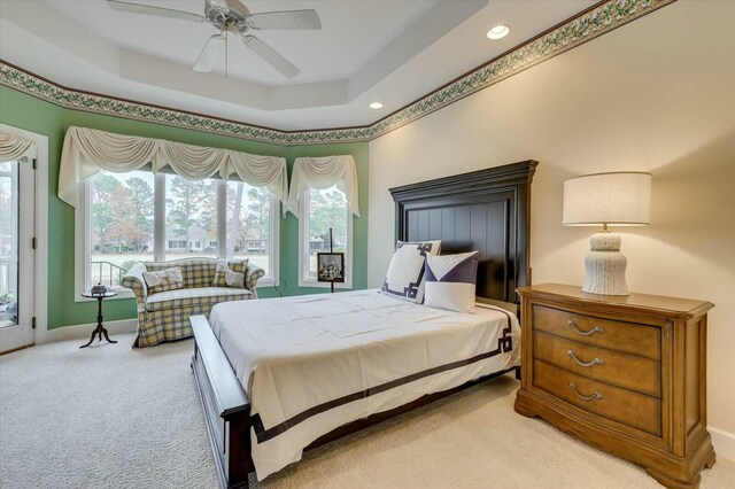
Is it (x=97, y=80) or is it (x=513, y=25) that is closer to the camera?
(x=513, y=25)

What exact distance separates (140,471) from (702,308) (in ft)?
9.28

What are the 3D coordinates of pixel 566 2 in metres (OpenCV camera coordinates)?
(1.34, -1.63, 2.14)

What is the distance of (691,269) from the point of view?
70.7 inches

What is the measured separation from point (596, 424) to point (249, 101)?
4.38m

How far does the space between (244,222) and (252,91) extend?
1.77 metres

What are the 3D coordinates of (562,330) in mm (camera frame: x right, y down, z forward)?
(1158, 509, 1891)

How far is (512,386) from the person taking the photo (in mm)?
2486

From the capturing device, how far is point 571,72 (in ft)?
7.62

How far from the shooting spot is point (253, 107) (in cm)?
391

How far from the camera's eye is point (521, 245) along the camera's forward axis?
8.37 feet

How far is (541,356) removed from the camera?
201cm

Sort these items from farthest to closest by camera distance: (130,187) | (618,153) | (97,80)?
1. (130,187)
2. (97,80)
3. (618,153)

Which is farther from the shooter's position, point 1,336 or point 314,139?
point 314,139

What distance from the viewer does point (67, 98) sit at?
348 cm

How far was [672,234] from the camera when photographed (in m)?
1.86

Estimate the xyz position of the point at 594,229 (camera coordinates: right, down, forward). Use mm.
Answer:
(1582, -108, 2217)

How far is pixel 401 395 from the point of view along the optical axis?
5.91 feet

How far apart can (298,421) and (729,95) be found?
2.74 meters

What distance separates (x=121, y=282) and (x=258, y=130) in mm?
2622

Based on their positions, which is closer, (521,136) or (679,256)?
(679,256)

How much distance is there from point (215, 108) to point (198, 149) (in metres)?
0.59

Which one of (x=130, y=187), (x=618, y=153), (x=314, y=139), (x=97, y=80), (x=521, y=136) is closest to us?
(x=618, y=153)
